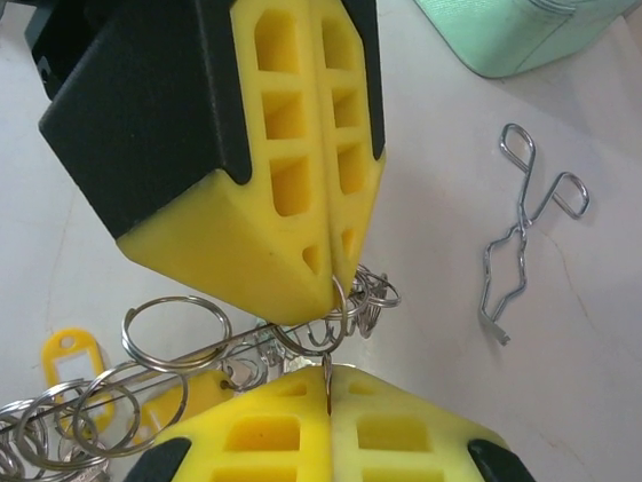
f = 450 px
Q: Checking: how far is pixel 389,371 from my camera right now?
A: 262mm
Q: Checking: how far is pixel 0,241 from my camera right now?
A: 208mm
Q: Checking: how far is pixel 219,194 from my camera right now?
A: 66mm
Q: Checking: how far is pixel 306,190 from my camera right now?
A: 81mm
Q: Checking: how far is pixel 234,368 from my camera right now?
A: 225mm
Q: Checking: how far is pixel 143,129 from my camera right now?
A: 71mm
